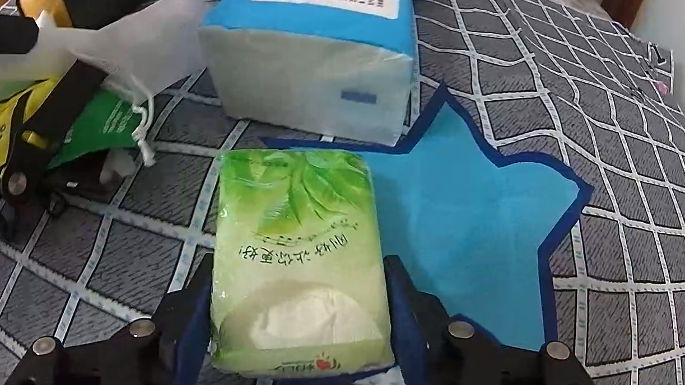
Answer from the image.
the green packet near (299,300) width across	5 cm
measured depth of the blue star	13 cm
